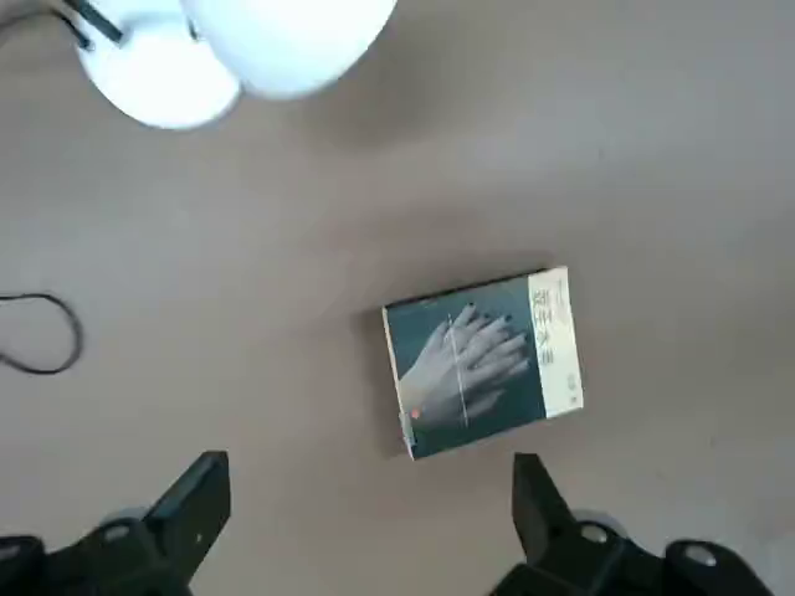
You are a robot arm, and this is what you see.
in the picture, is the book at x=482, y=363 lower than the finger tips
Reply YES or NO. NO.
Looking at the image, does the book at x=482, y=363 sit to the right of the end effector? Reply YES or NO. YES.
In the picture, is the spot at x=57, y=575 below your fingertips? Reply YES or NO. YES.
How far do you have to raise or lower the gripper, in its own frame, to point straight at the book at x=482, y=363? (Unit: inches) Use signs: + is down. 2.2
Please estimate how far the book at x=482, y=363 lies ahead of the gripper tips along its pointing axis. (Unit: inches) 13.8
